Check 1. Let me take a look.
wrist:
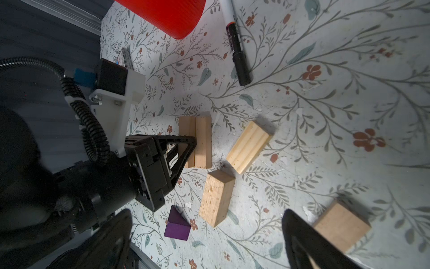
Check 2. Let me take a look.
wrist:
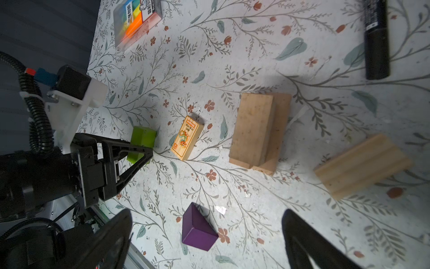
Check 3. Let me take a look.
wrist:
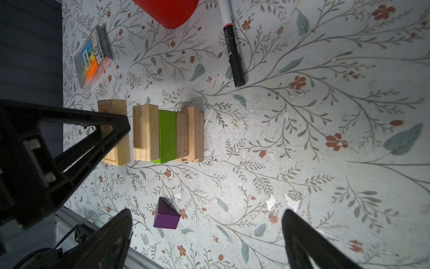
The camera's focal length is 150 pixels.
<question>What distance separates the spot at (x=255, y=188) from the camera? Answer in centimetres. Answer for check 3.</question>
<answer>21.0 centimetres</answer>
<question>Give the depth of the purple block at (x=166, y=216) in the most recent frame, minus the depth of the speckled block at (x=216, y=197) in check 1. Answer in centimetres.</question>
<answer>7.1 centimetres</answer>
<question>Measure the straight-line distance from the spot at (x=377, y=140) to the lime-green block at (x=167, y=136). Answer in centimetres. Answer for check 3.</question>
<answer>22.5 centimetres</answer>
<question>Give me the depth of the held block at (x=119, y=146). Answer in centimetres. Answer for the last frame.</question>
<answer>14.4 centimetres</answer>
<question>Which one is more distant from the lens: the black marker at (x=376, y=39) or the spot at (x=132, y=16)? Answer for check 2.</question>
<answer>the spot at (x=132, y=16)</answer>
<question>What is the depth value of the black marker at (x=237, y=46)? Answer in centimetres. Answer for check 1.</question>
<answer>19.7 centimetres</answer>
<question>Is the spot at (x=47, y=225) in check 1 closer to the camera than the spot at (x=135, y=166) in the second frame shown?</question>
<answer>yes</answer>
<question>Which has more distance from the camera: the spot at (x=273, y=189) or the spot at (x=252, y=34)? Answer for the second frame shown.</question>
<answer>the spot at (x=252, y=34)</answer>
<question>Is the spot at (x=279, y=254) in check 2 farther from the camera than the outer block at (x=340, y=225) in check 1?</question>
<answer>yes</answer>
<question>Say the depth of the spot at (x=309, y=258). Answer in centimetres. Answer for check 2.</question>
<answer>8.0 centimetres</answer>
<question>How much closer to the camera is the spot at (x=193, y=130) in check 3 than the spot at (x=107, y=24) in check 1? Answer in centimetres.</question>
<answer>33.7 centimetres</answer>
